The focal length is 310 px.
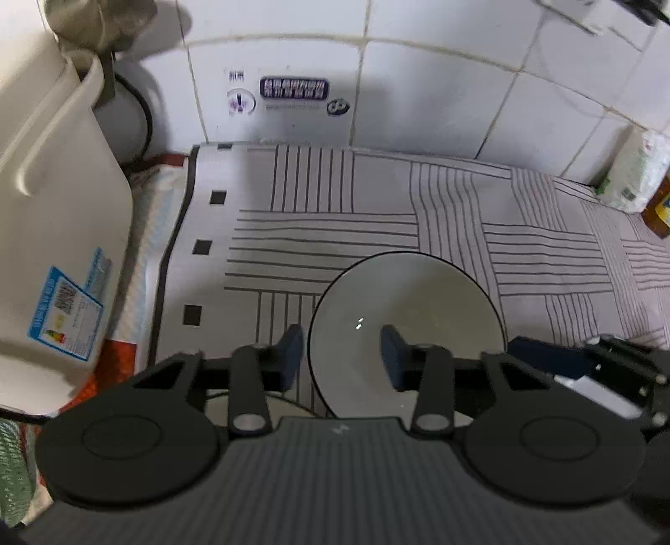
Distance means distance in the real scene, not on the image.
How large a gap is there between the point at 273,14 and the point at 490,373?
26.3 cm

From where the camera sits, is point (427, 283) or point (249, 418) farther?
point (427, 283)

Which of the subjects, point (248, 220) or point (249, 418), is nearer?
point (249, 418)

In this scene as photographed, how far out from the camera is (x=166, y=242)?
24.1 cm

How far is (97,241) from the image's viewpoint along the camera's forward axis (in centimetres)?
17.4

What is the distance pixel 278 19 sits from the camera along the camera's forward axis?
0.19 meters

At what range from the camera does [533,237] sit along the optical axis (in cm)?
27.8

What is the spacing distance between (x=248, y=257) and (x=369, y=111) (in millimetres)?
176

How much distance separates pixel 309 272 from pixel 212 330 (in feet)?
0.28

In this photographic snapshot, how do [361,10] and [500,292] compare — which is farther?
[500,292]

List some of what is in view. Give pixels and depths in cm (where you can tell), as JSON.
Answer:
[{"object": "white cooker", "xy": [55, 234]}, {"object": "bowl", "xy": [423, 310], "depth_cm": 18.9}, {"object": "striped mat", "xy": [335, 218], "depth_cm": 26.7}]

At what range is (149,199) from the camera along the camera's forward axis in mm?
265

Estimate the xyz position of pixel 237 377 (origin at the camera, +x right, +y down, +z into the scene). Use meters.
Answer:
(-0.027, 0.032, 0.077)

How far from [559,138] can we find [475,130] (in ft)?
0.39

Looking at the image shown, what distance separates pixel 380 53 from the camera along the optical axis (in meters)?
0.22

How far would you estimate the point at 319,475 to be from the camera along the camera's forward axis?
46 millimetres

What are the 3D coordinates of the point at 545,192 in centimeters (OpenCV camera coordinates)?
(24.8, -8.0, 31.1)

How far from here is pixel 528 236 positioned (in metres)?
0.28
